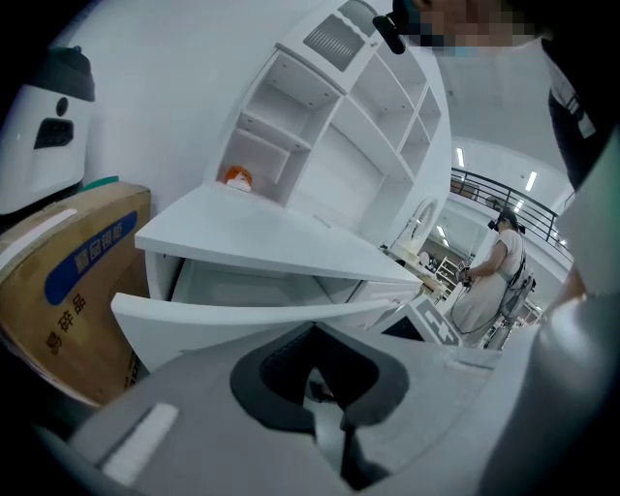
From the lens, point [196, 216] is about 18.0 centimetres away.
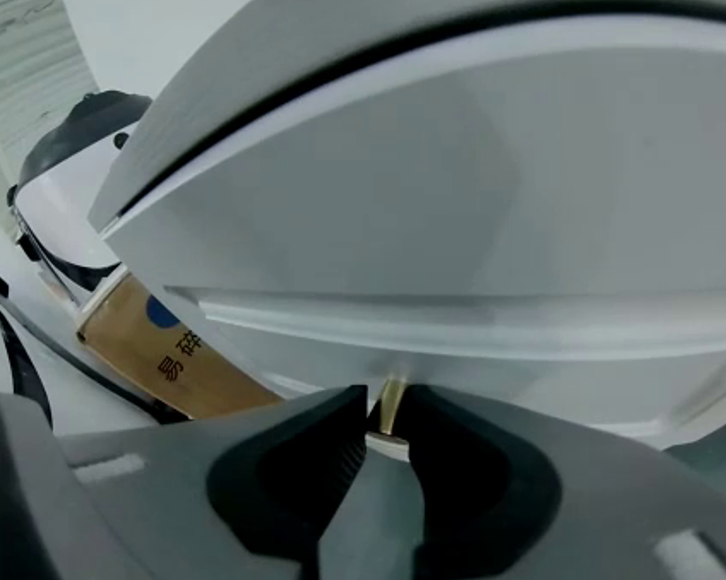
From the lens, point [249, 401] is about 52.3 centimetres away.
